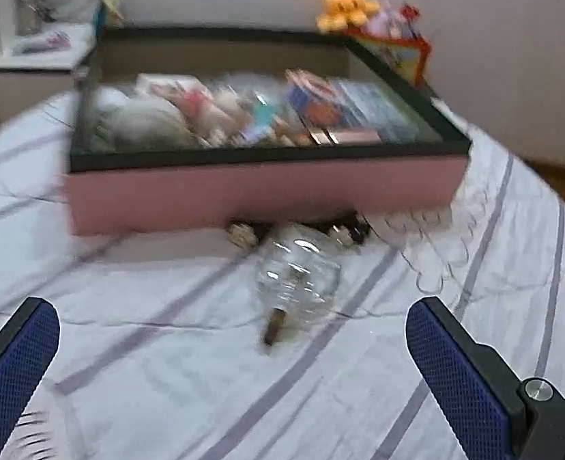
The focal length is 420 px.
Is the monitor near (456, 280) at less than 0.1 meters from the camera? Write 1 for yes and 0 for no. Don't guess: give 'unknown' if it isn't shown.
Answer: unknown
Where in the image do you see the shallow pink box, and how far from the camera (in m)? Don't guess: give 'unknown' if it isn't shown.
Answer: (265, 191), 0.257 meters
